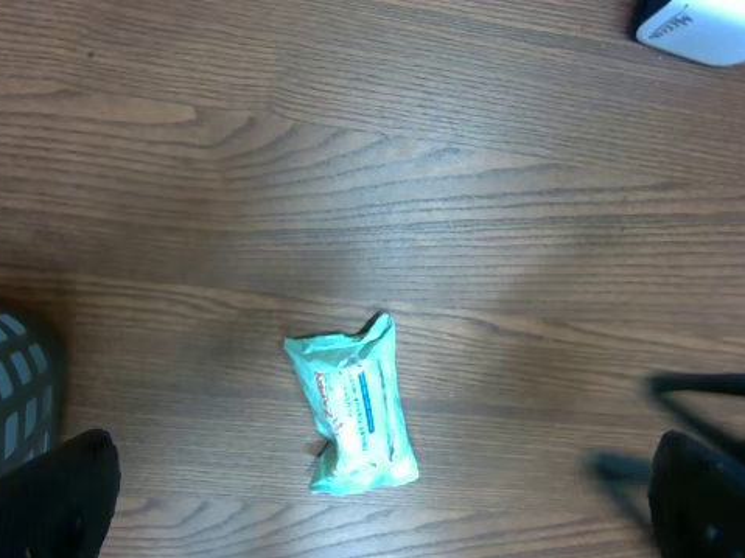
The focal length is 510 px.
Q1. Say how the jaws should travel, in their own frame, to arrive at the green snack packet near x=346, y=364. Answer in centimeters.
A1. 2.2 cm to the left / 13.3 cm down / 21.8 cm forward

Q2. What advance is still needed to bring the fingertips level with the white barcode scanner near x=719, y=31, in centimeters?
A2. 31.0 cm

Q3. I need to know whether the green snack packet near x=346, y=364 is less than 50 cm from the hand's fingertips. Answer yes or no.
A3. yes

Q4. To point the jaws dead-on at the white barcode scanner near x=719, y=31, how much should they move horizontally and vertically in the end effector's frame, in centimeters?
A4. 23.2 cm to the right / 7.5 cm up

